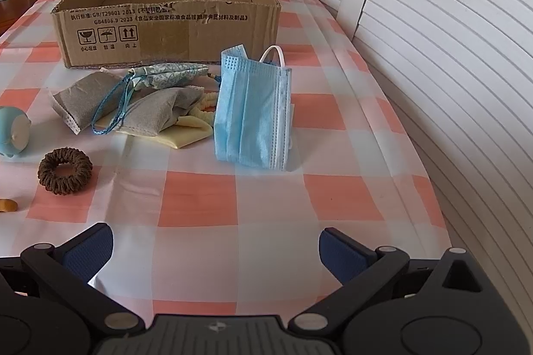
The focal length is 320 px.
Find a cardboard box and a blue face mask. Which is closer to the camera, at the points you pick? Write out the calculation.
Cardboard box: pixel (138, 12), depth ≈ 30.8 cm
Blue face mask: pixel (253, 123), depth ≈ 25.8 cm
Depths: 25.8 < 30.8
Closer: blue face mask
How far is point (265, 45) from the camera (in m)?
0.349
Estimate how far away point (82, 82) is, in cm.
29.5
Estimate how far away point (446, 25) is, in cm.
32.6
